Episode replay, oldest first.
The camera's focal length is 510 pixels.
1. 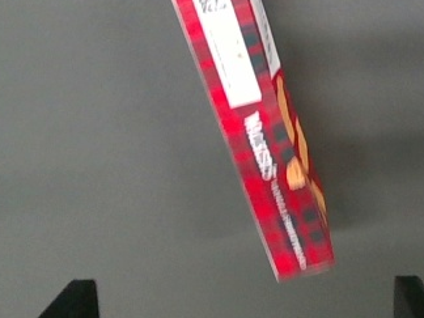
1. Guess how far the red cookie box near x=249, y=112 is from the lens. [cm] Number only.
31.0
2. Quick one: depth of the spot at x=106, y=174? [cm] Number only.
45.3
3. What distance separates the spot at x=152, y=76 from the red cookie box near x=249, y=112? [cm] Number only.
12.7
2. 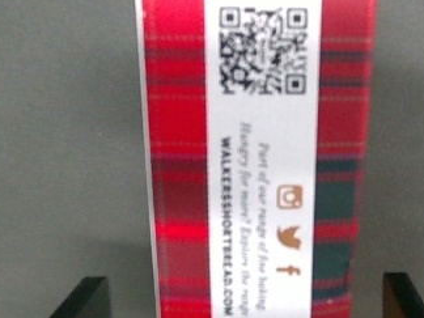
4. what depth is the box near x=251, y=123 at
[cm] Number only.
9.7
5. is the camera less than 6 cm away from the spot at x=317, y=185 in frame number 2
no
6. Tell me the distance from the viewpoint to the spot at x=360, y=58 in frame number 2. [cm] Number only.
9.1
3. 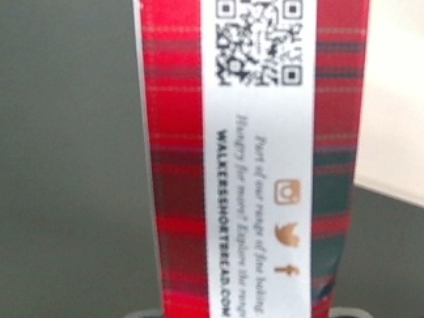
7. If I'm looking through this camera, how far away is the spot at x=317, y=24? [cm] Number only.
7.6
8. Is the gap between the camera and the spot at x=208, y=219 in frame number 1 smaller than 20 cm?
no
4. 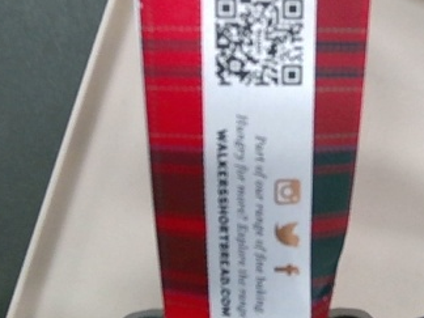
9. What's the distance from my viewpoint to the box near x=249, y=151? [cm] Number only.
8.2
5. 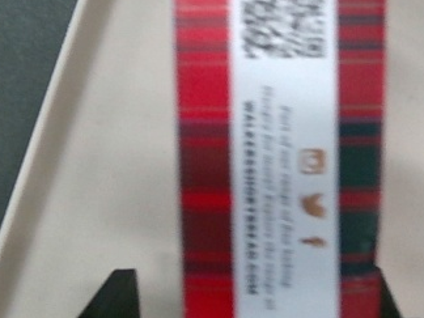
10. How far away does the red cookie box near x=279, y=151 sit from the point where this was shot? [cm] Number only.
9.8
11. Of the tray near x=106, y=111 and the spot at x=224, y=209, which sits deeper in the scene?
tray near x=106, y=111
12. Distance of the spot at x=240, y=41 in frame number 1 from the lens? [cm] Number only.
29.4
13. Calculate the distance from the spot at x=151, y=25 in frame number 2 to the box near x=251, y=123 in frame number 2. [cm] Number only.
2.6
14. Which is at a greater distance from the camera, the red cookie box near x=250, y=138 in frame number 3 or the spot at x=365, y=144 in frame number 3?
spot at x=365, y=144 in frame number 3
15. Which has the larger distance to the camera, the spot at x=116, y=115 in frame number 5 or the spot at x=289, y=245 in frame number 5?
spot at x=116, y=115 in frame number 5
